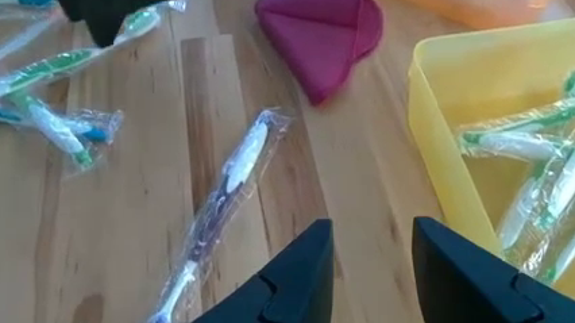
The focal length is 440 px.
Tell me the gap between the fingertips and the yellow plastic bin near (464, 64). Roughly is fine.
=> 0.24 m
